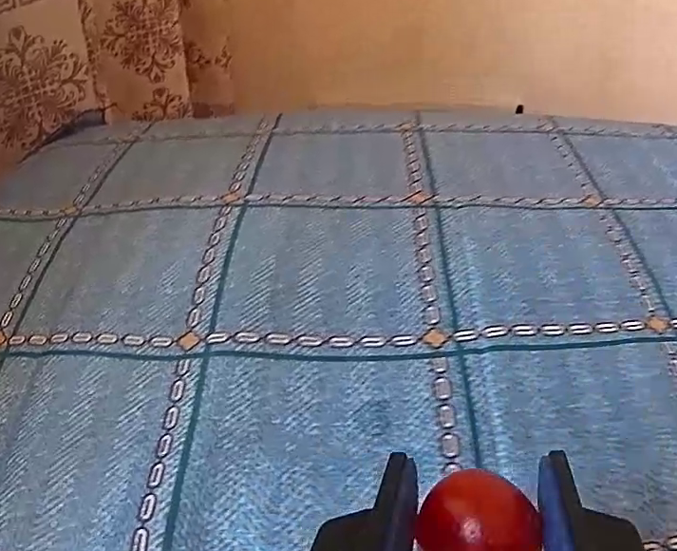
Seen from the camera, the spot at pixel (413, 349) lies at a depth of 290 mm.
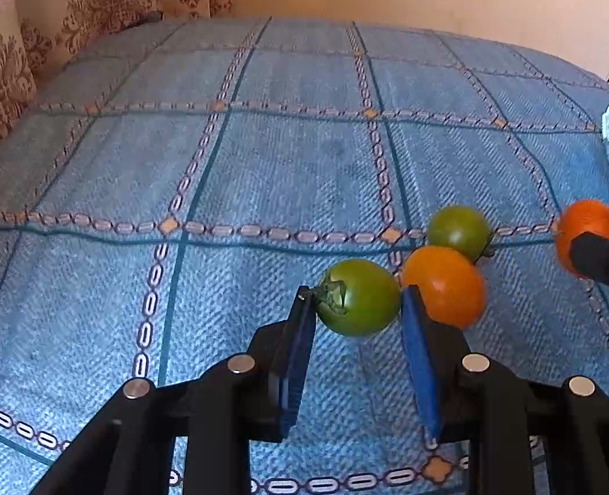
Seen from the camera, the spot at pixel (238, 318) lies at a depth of 165 mm.
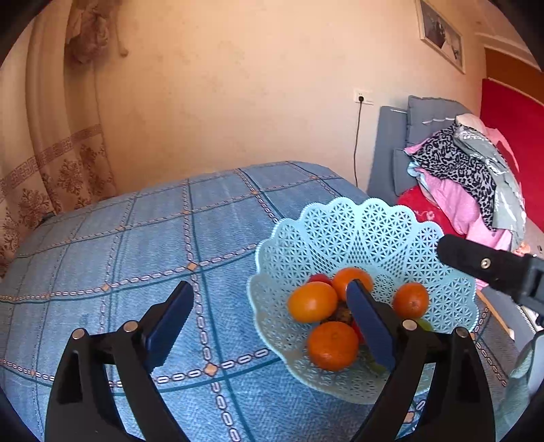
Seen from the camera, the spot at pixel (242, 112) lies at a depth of 966 mm.
